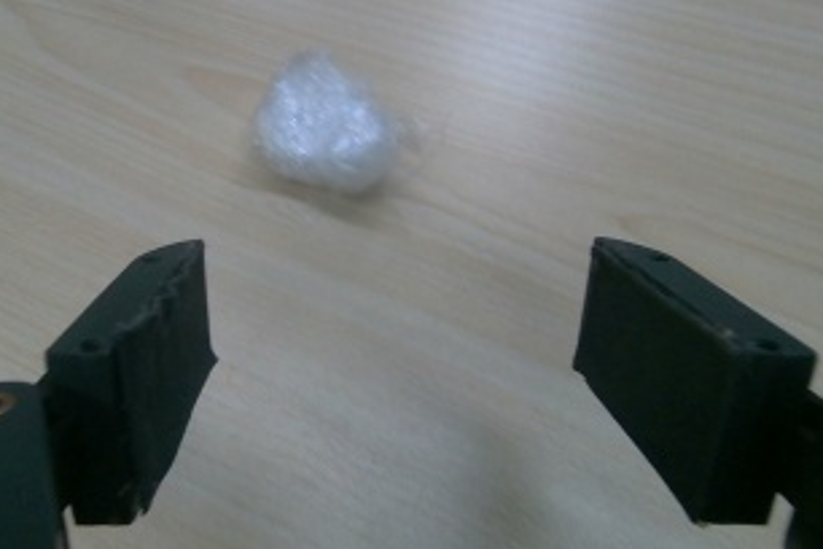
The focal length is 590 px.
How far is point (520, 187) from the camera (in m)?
0.172
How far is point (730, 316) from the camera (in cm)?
7.1
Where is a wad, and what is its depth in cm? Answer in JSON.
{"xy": [329, 122], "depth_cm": 17.3}
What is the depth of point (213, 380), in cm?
13.7
